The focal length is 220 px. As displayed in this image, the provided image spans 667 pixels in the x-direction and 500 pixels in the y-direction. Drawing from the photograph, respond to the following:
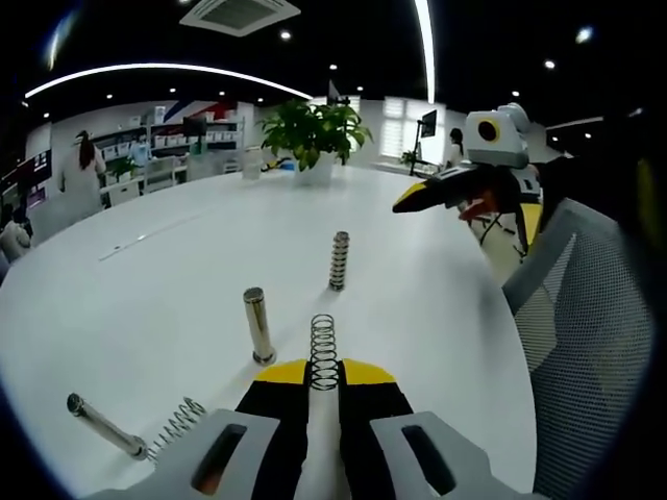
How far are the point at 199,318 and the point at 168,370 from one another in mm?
60

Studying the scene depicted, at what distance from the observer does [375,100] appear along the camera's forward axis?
4.278 metres

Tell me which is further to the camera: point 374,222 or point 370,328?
point 374,222

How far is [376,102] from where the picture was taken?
4.296 m

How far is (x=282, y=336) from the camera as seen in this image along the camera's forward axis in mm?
161

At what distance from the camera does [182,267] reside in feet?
0.769

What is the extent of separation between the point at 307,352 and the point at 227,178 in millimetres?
1024

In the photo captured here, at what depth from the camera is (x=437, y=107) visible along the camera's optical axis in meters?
3.798

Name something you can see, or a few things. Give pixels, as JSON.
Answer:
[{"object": "loose spring", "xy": [177, 423]}]

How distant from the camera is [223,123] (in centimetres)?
461.3

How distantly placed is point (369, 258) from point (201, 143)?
415.3 cm

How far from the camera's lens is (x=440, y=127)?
399.1cm

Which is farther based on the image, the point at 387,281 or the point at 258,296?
the point at 387,281

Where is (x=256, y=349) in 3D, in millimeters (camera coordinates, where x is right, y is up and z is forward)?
(-48, -61, 133)

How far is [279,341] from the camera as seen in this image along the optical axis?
157 mm

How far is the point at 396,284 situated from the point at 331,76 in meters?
5.466

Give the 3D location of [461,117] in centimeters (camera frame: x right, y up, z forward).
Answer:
(311.6, 332.0, 367.5)

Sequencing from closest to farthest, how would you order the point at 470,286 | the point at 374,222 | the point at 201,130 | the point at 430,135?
the point at 470,286 < the point at 374,222 < the point at 430,135 < the point at 201,130
